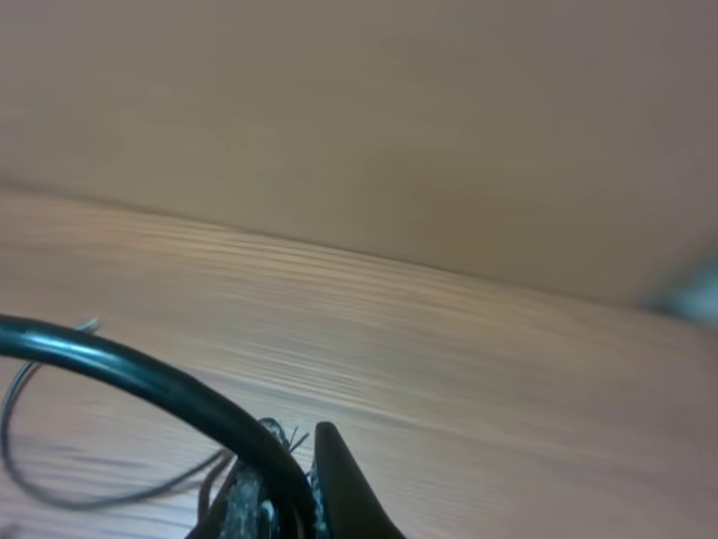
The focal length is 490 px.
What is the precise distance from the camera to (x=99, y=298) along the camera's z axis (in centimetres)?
46.6

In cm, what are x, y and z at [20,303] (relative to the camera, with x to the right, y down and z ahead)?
(-34.1, 3.4, 45.3)

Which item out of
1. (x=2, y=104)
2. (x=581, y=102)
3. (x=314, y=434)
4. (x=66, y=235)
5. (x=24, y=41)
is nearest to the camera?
(x=314, y=434)

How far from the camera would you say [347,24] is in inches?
13.18

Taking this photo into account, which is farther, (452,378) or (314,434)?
(452,378)

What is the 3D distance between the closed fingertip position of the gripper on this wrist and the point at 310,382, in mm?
360

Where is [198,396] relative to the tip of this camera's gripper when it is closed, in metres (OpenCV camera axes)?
(-0.014, -0.016, -0.024)

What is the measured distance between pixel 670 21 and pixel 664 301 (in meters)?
0.30

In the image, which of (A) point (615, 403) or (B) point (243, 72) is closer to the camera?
(B) point (243, 72)

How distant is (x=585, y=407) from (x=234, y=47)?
43.6 centimetres

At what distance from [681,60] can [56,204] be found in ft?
1.94

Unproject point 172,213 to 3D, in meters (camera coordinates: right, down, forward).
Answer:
(-0.213, -0.064, 0.534)

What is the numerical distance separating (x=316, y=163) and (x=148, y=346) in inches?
9.22

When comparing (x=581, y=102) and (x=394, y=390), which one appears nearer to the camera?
(x=581, y=102)

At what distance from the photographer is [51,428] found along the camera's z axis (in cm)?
39.1

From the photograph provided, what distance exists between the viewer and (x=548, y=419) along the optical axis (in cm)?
45.4

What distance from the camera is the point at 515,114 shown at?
0.37m

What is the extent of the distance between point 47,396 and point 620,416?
1.698ft

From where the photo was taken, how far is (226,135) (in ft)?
1.42

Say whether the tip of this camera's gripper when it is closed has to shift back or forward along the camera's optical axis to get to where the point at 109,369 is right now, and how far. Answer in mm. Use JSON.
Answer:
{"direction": "back", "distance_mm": 27}

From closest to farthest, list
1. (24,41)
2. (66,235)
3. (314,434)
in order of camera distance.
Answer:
(314,434) → (24,41) → (66,235)

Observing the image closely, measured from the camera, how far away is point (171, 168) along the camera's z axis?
1.568 ft

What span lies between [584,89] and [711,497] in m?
0.35

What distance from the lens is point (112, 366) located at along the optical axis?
68 millimetres

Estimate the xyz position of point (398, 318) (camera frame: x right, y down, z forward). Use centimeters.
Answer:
(3.9, 4.9, 49.6)

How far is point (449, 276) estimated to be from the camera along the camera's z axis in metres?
0.53

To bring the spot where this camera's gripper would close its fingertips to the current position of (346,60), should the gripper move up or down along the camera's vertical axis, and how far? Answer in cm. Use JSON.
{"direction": "up", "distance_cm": 18.8}
